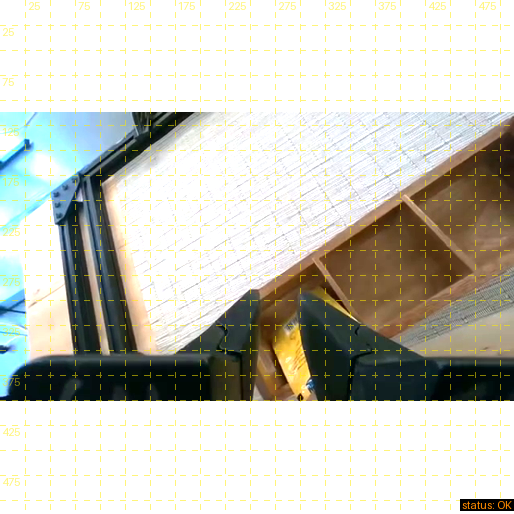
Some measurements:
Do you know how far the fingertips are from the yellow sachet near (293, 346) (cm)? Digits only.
10.6
